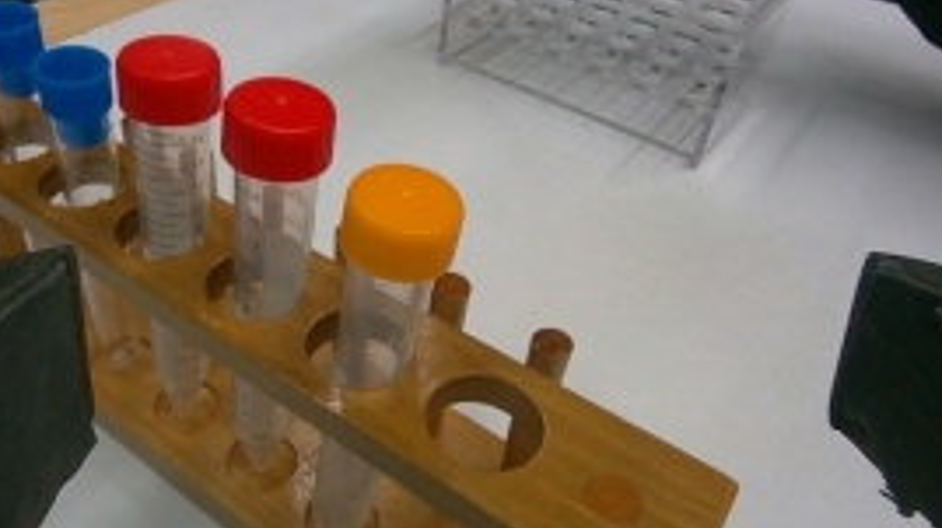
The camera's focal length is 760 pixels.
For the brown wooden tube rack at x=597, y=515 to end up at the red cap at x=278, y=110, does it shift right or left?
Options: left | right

left

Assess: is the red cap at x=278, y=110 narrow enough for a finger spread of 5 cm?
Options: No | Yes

Yes

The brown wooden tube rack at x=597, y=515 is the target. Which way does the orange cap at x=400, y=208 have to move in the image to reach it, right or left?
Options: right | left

right

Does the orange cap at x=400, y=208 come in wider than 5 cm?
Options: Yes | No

No

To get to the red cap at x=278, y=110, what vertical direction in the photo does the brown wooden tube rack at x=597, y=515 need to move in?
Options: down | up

up

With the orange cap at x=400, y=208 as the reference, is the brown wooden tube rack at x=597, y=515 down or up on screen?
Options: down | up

down

